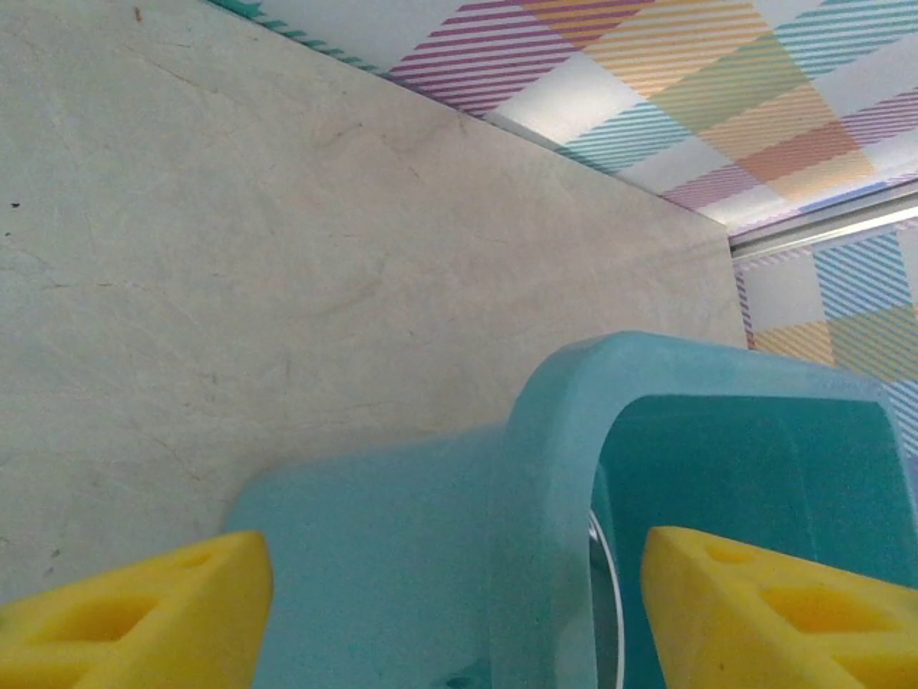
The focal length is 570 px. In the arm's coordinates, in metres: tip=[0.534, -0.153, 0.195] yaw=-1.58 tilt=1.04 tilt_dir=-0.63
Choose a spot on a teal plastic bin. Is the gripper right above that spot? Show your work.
Teal plastic bin: at (435, 566)
Where the gripper would land: (134, 544)
Gap right in the picture ≈ 0.034 m
Gap up in the picture ≈ -0.004 m
Picture right, in the arm's axes = (cos(yaw), sin(yaw)) = (cos(-1.58), sin(-1.58)) = (-0.009, -1.000)
Picture up, in the arm's axes = (-sin(yaw), cos(yaw)) = (1.000, -0.009)
Move = gap right * picture right + gap up * picture up = 0.034 * (-0.009, -1.000) + (-0.004) * (1.000, -0.009) = (-0.004, -0.034) m
Target = tip + move = (0.534, -0.153) + (-0.004, -0.034) = (0.530, -0.187) m
Distance to move = sqrt((-0.004)^2 + (-0.034)^2) = 0.034 m
Lined up (within 0.02 m)? 0.034 >= 0.02, so no
